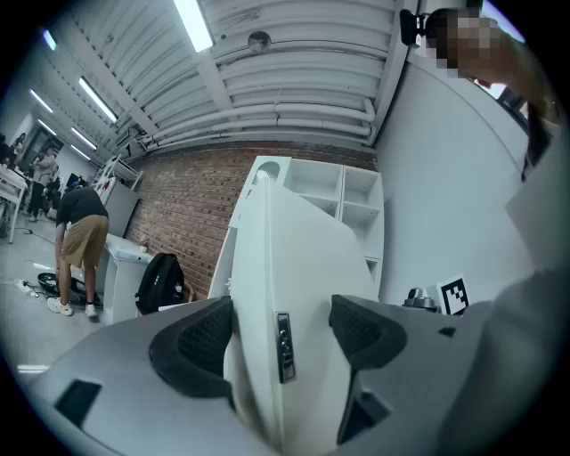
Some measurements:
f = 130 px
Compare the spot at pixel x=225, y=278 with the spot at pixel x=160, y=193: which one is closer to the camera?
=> spot at pixel x=225, y=278
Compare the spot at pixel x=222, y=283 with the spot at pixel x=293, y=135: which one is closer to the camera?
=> spot at pixel x=222, y=283
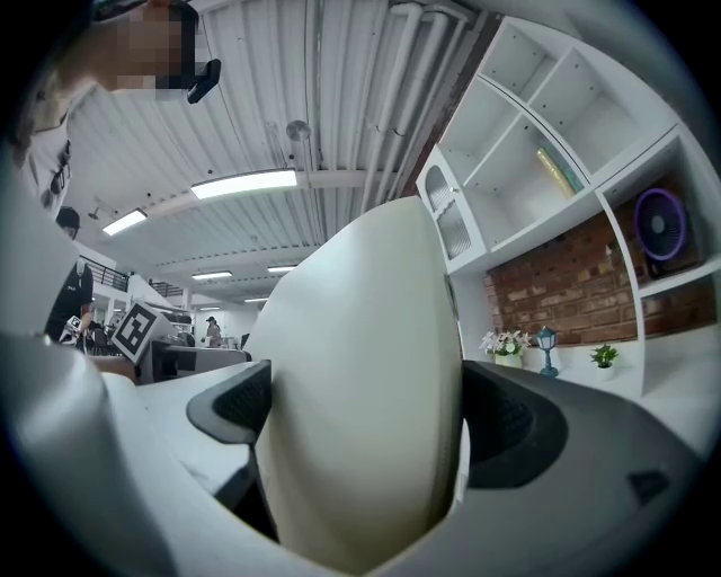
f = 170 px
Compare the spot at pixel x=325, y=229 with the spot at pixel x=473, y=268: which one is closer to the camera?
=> spot at pixel x=473, y=268
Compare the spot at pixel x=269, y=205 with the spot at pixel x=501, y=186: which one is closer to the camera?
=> spot at pixel x=501, y=186
